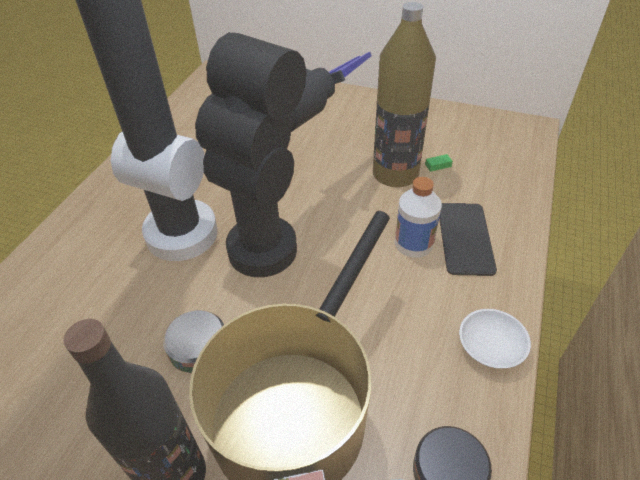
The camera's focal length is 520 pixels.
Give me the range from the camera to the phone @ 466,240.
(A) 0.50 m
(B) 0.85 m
B
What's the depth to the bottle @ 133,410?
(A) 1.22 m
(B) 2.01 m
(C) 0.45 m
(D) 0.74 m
C
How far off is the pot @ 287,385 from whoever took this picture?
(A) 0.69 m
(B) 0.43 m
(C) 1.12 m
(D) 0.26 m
A
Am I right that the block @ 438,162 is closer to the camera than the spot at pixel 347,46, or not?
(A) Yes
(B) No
A
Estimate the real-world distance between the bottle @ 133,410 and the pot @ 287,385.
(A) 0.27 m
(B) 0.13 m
A
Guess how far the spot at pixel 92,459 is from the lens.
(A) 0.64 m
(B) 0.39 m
A
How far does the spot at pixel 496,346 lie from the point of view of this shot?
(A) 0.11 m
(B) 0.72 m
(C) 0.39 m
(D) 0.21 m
B
